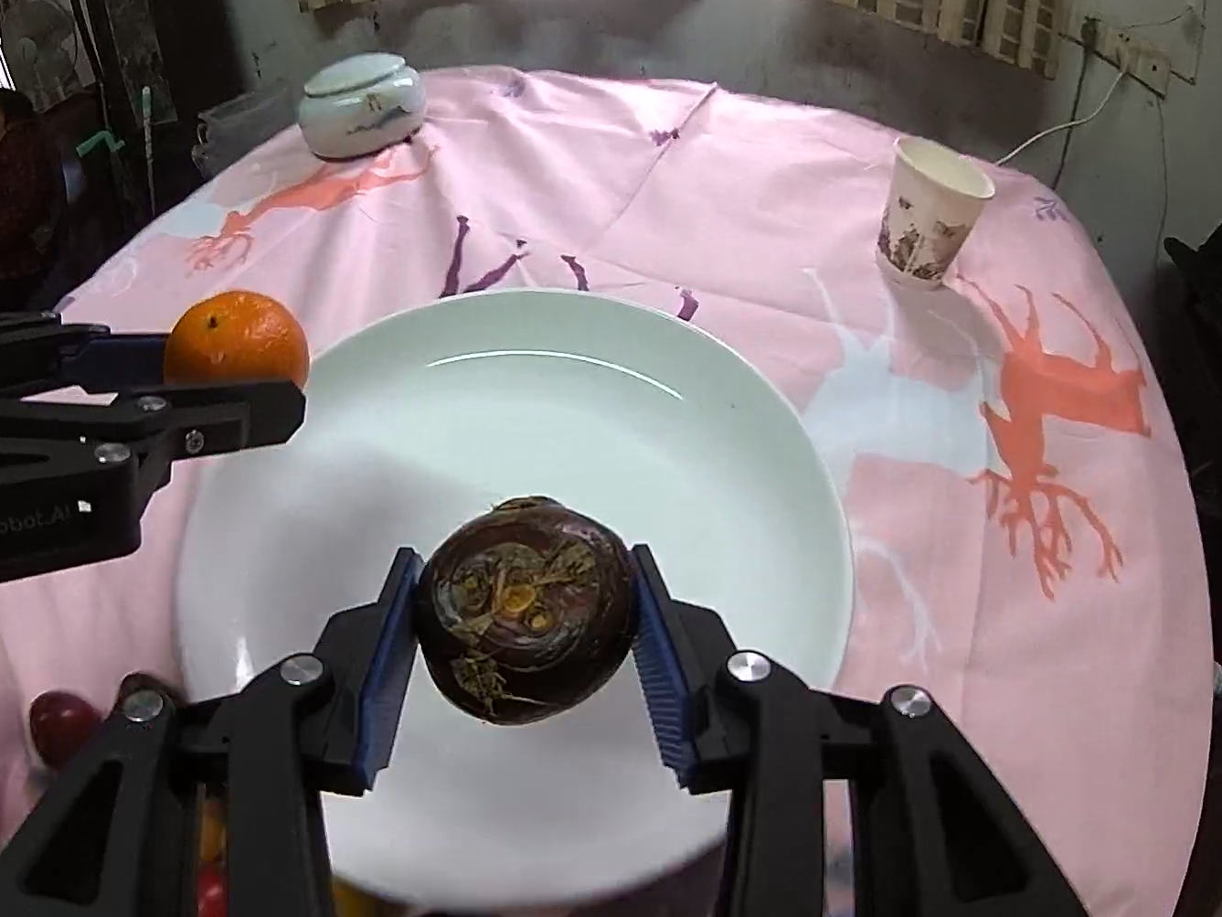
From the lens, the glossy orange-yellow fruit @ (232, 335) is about 5.3 in away.
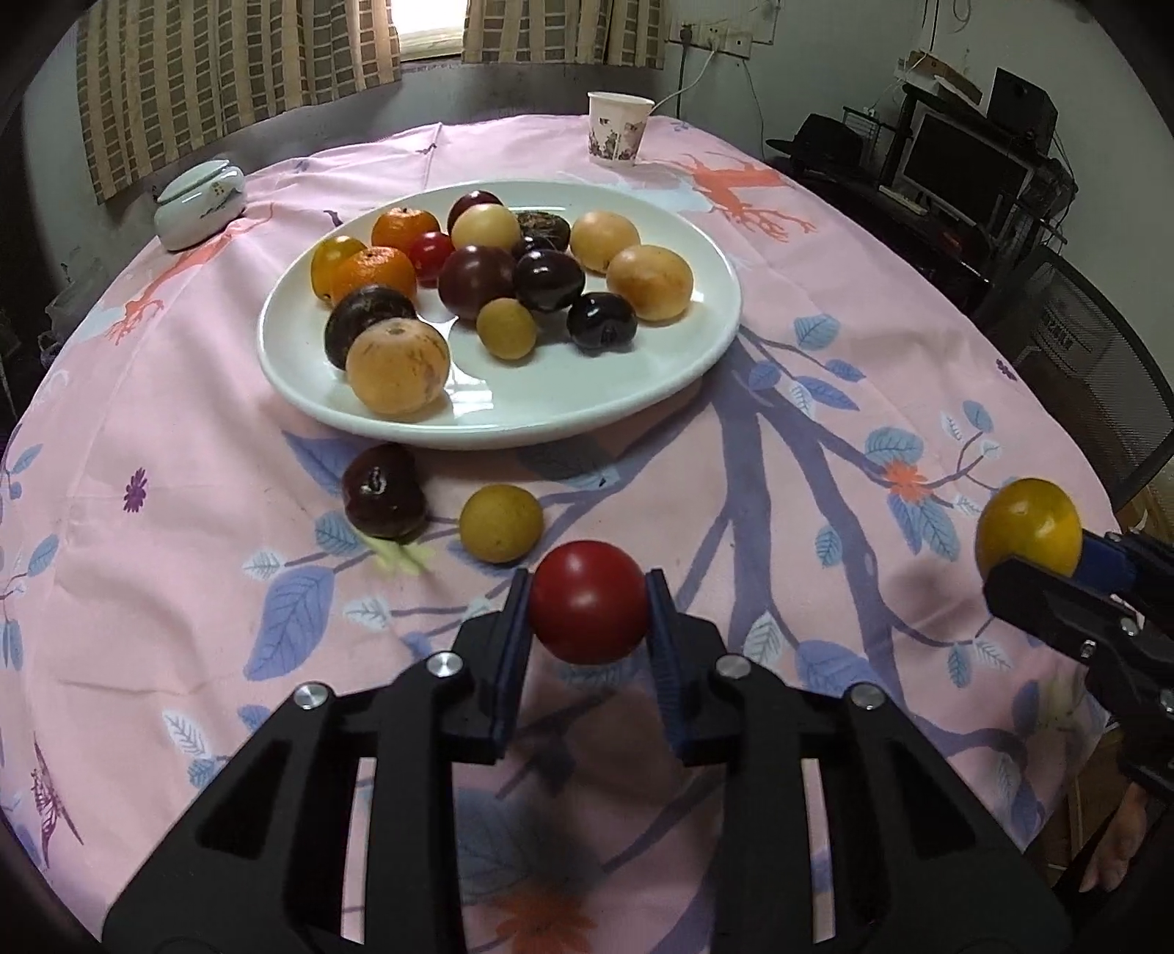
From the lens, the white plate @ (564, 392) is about 7.4 in away.
